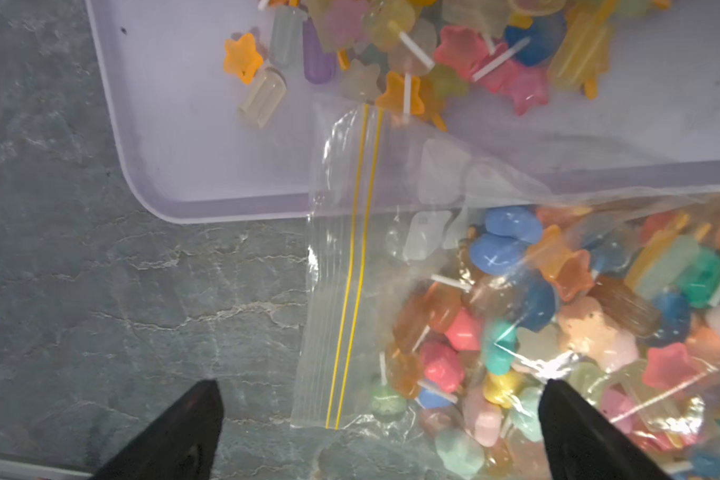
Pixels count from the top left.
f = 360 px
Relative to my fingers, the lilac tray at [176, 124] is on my left.
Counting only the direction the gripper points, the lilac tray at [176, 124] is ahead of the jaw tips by 14cm.
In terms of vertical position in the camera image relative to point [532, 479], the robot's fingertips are further up.
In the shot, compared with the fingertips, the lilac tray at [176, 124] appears higher.
